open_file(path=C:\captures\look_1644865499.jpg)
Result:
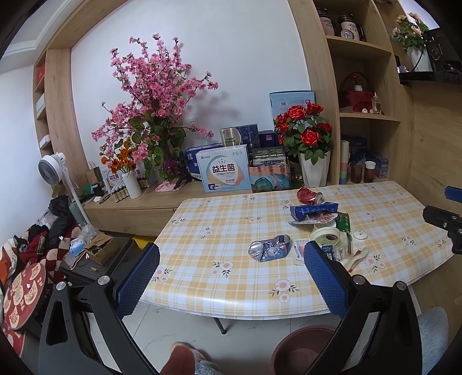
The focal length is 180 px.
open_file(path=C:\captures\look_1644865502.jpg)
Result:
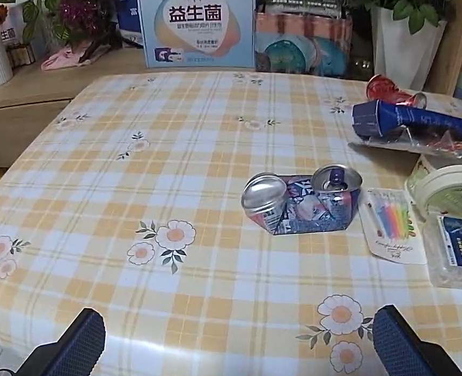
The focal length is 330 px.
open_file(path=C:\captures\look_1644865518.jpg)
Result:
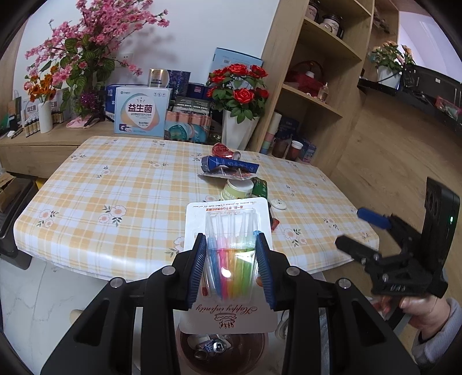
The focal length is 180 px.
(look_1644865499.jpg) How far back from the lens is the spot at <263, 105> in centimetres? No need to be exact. 101 cm.
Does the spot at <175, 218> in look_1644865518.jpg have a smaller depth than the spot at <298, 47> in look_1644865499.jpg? Yes.
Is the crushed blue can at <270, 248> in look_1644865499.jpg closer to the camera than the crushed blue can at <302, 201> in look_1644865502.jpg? No.
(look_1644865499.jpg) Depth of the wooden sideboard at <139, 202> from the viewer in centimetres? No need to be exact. 111 cm.
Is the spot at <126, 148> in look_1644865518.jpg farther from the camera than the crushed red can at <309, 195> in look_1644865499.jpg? No.
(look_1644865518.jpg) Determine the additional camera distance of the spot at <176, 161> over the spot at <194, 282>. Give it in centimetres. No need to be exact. 50 cm.
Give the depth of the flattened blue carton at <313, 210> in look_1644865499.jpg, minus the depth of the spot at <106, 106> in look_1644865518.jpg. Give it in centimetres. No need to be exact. -28 cm.
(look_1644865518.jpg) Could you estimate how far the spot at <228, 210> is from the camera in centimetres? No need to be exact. 16 cm.
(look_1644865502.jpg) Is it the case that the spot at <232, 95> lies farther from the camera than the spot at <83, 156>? Yes.
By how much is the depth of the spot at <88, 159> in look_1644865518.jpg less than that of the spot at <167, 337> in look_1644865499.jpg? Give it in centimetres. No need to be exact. 18 cm.
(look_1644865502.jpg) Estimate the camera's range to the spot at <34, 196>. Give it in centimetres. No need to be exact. 37 cm.
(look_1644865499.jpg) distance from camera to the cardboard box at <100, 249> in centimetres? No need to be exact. 79 cm.
